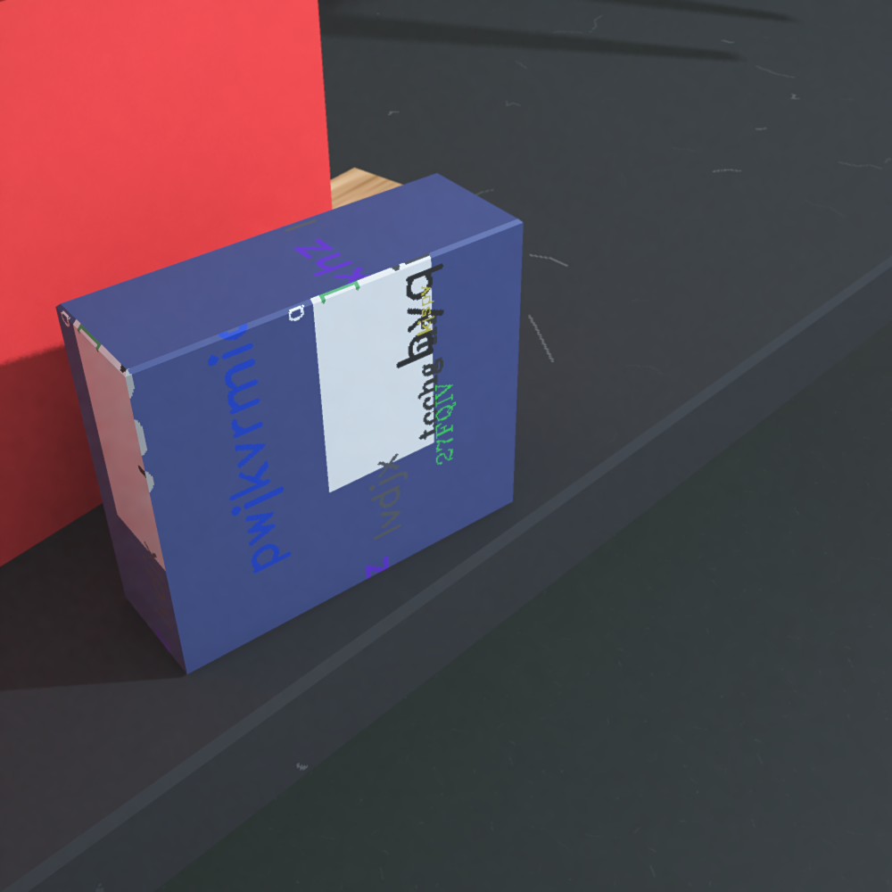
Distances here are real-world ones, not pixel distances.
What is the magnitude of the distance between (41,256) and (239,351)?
2.54 inches

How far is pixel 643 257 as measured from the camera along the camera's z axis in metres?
0.393

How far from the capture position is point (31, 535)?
28.4 centimetres

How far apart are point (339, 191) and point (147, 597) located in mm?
164

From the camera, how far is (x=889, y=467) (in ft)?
4.775

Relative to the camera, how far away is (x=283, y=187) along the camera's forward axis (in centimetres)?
30.4

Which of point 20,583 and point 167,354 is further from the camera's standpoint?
point 20,583

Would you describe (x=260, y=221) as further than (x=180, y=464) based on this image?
Yes

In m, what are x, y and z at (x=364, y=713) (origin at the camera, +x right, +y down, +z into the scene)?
(-0.019, 0.061, 0.275)

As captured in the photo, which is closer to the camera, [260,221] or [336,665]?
[336,665]

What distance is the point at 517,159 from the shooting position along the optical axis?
452 mm

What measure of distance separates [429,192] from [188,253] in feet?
0.214

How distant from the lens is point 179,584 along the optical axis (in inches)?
9.41

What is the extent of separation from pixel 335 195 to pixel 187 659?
171 mm

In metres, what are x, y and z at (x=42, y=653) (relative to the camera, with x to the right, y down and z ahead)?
(-0.087, 0.045, 0.259)

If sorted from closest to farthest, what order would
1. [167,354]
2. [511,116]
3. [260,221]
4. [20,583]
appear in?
[167,354] < [20,583] < [260,221] < [511,116]

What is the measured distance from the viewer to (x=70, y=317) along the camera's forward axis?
0.724 feet

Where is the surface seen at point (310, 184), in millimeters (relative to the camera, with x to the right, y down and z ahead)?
(-35, -68, 311)

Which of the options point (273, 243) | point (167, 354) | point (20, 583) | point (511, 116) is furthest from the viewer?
point (511, 116)

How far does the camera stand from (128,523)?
0.800ft

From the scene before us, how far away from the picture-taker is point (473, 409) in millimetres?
269

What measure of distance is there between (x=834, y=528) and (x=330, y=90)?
102.4cm

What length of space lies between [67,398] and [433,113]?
0.257 metres
